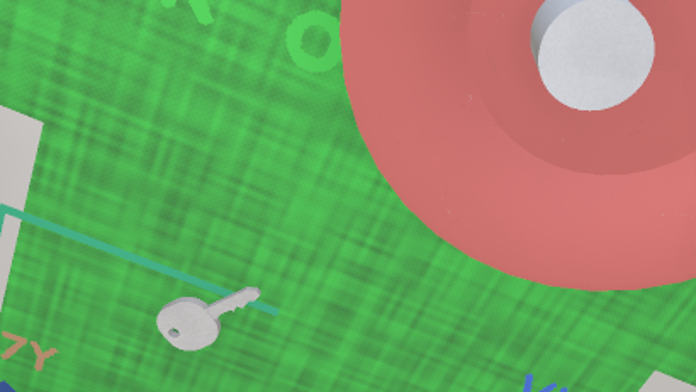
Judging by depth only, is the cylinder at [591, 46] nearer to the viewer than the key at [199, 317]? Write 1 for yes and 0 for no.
1

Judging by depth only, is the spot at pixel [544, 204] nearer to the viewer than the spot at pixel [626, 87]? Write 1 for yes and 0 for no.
0

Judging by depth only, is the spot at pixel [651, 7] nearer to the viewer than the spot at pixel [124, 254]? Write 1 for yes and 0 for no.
1

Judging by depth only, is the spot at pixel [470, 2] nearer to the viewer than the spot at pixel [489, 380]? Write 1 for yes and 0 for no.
1

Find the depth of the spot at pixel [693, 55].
7.8 inches.

